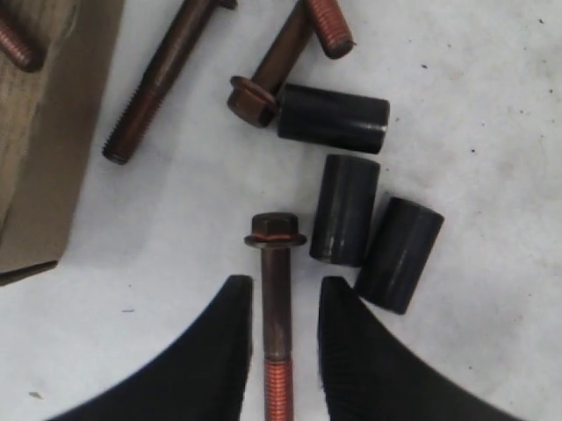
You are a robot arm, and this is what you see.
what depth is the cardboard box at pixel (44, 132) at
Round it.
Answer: 12 centimeters
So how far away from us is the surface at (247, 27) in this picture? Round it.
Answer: 15 centimeters
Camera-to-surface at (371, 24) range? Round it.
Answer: 15 centimeters
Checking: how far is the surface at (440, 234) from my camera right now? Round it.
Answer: 15 centimeters
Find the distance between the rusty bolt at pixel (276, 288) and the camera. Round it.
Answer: 14 centimeters
